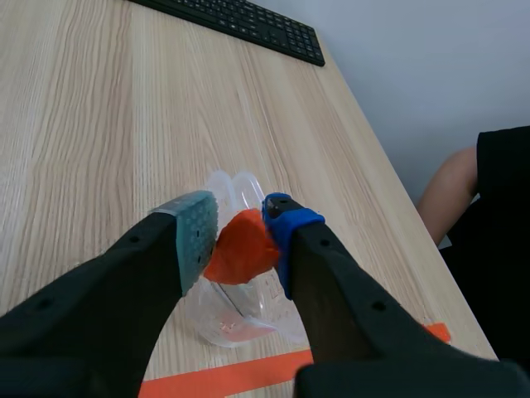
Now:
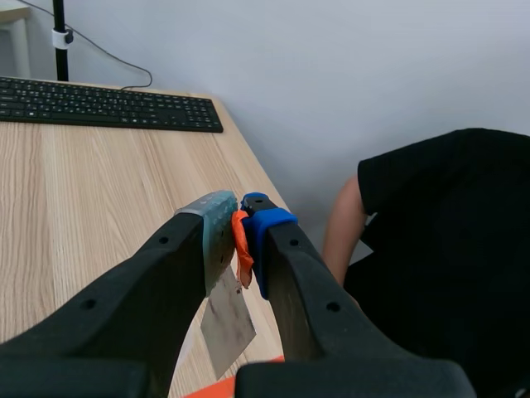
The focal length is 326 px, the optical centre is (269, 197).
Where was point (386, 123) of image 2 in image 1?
[515, 97]
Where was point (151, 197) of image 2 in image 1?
[247, 112]
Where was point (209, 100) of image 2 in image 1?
[312, 29]
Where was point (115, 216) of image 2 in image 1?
[207, 121]
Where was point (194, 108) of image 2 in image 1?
[295, 32]
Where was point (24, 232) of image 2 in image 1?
[104, 110]
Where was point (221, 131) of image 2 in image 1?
[322, 64]
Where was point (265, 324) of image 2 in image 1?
hidden
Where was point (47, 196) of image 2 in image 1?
[133, 77]
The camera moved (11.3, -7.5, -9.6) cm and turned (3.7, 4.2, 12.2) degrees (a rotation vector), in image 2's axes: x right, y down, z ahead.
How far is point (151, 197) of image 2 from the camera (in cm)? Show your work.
In image 1: (247, 112)
Lens distortion: small
With the camera's turn undone = (247, 112) rotated by (-3.7, -4.2, -12.2) degrees = (208, 142)
Shift in x = 208 - 151 = 57 px
Pixels from centre = 208 - 269 = -61 px
Depth = (focal length · move right - pixels from centre · move ahead) / shift = (326 · 11.3 - (-61) · (-9.6)) / 57 = (3683.8 - 585.6) / 57 = 3098.2 / 57 = 54.4 cm
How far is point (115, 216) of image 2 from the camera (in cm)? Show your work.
In image 1: (207, 121)
Lens distortion: small
With the camera's turn undone = (207, 121) rotated by (-3.7, -4.2, -12.2) degrees = (170, 159)
Shift in y = 159 - 216 = -57 px
Pixels from centre = 159 - 197 = -38 px
Depth = (focal length · move down - pixels from centre · move ahead) / shift = (326 · (-7.5) - (-38) · (-9.6)) / (-57) = (-2445 - 364.8) / (-57) = -2809.8 / (-57) = 49.3 cm
